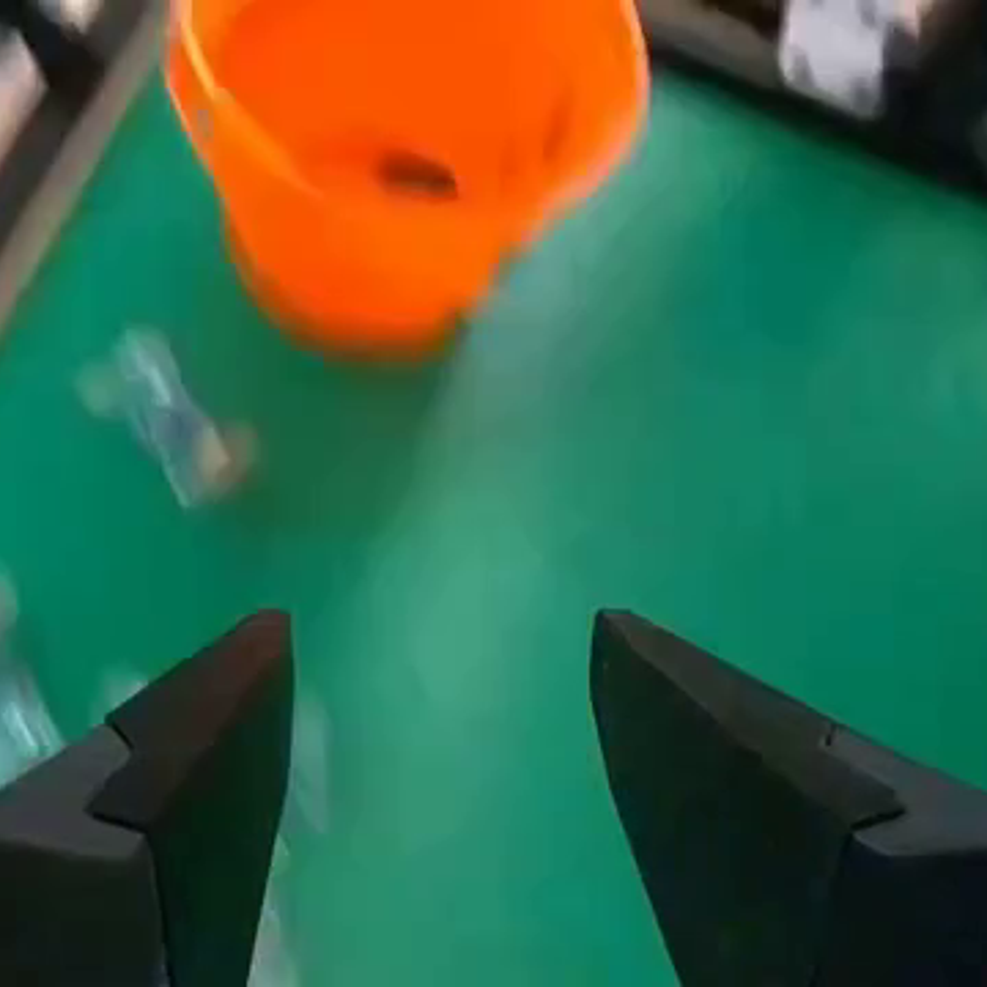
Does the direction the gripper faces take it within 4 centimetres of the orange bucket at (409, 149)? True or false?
false

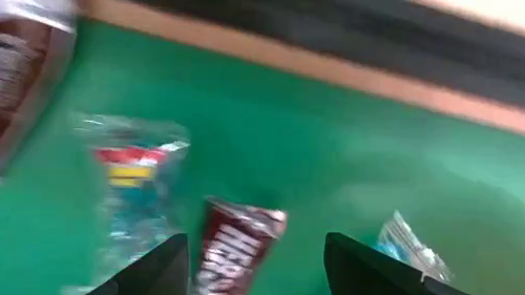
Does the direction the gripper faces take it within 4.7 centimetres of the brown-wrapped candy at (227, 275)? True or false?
true

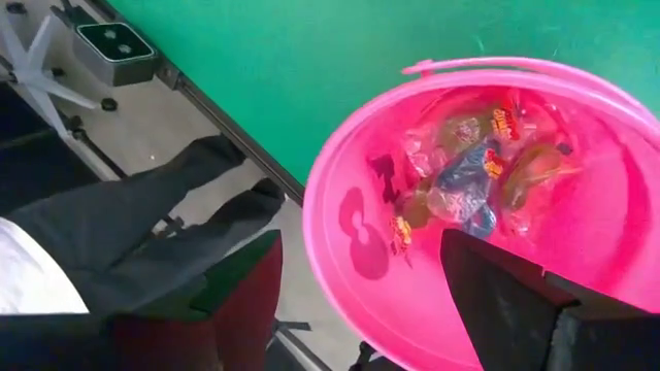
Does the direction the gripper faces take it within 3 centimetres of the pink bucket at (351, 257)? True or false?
false

